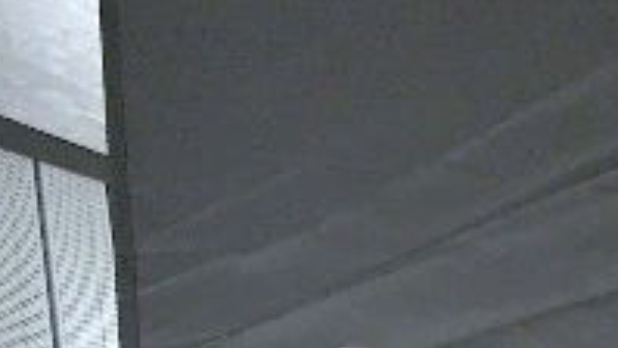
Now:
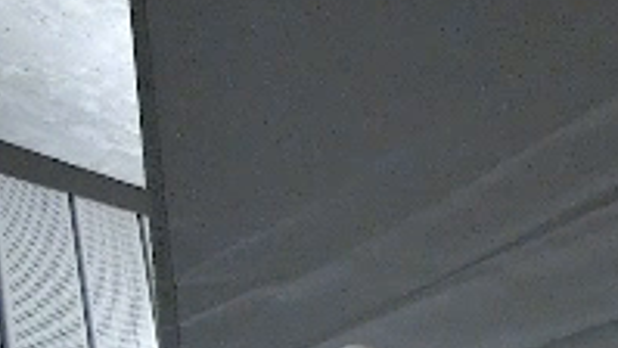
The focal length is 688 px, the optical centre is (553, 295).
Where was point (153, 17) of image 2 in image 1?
out of view
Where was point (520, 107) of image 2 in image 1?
[490, 83]
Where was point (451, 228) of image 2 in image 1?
[417, 203]
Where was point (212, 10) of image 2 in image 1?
out of view
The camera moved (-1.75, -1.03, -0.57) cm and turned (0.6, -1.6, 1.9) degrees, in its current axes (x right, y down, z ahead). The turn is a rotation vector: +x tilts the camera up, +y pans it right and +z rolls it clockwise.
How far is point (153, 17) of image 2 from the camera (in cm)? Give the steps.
Same point in image 1: out of view, so can't triangulate
Depth ~ 102.8 cm
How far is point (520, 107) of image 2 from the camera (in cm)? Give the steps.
Same point in image 1: (490, 83)
Lens distortion: small, but non-square pixels can throw off triangulation
Depth ~ 73.6 cm
